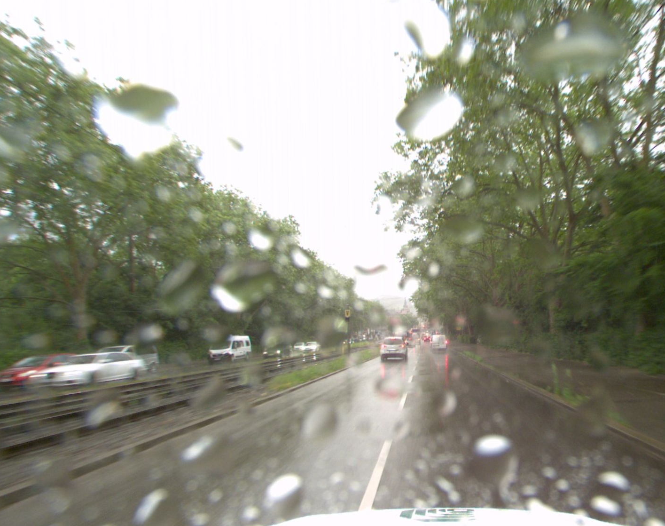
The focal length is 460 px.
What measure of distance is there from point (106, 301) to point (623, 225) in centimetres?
3858

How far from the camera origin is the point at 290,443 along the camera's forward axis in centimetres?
669

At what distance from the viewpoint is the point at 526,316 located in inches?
1182

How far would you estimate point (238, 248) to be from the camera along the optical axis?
57.1m

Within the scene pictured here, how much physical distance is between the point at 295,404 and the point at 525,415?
535 centimetres

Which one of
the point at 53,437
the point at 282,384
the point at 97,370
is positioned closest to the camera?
the point at 53,437

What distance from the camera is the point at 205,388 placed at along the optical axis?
15.8m

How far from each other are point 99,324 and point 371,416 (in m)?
39.2

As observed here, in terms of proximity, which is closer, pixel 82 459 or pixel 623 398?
pixel 82 459

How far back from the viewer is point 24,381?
2230 cm

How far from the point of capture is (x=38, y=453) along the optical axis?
283 inches

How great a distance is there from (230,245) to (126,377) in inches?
1112

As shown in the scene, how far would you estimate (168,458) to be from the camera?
20.7 feet

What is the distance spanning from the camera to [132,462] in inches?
246

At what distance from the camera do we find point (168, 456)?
20.7 ft

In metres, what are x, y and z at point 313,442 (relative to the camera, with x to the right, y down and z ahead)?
(-0.27, 2.60, 6.65)

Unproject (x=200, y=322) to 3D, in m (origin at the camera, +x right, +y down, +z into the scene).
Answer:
(-13.77, 6.72, 53.66)

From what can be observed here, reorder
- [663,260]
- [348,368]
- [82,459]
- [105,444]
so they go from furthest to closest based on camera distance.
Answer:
[348,368]
[663,260]
[105,444]
[82,459]

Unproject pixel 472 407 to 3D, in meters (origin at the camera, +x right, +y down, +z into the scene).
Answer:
(2.98, 3.03, 9.10)

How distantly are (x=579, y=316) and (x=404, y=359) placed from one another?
41.0ft

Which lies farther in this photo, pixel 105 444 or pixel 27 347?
pixel 27 347

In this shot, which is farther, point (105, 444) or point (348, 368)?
point (348, 368)

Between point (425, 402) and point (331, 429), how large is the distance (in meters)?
3.42
